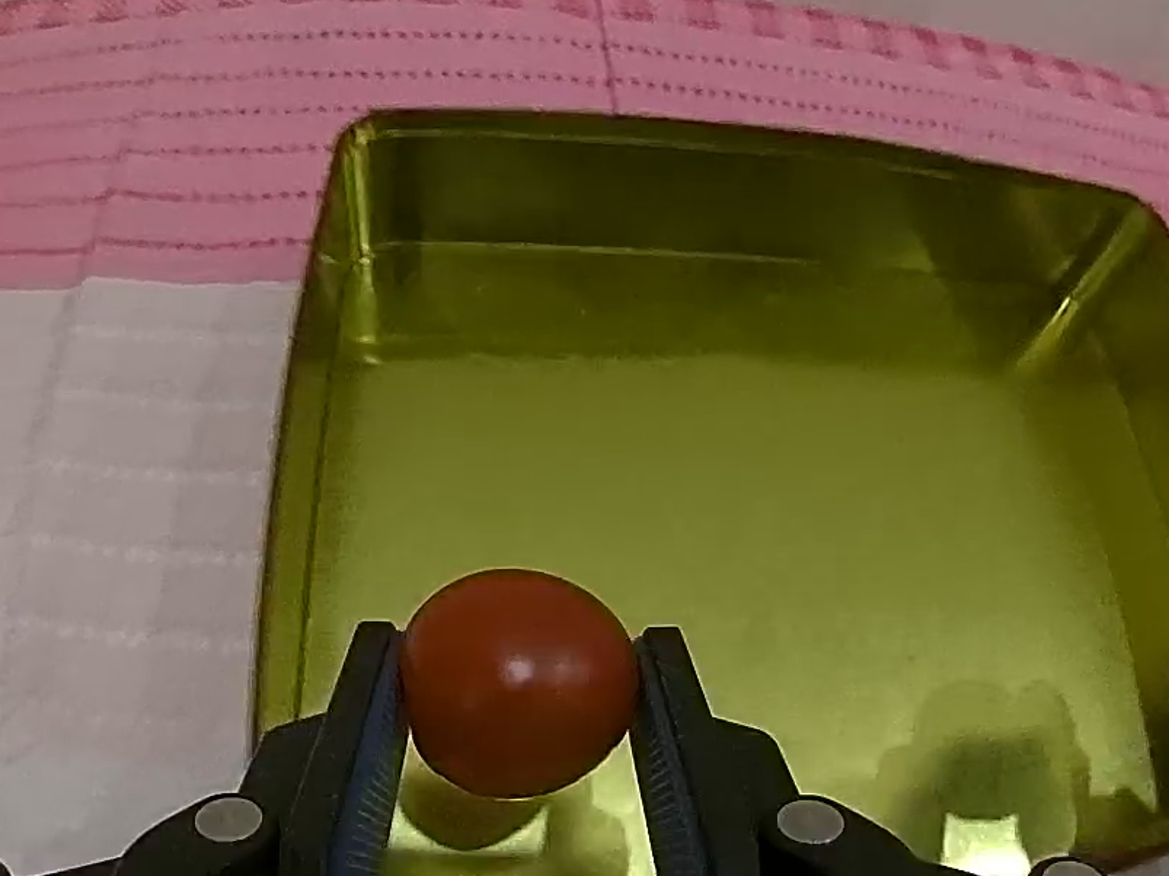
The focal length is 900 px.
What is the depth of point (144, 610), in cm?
18.0
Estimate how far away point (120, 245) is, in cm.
23.7
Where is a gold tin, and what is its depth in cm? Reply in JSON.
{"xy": [917, 432], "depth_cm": 22.1}
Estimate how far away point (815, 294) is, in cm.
24.5
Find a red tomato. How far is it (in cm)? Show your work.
Pixel: (521, 675)
Edges: (402, 683), (636, 683)
Apparent span = 636 - 402 = 234 px
Actual span: about 2.9 cm
Depth = focal length * actual span / apparent span = 900 * 2.9 / 234 = 11.2 cm
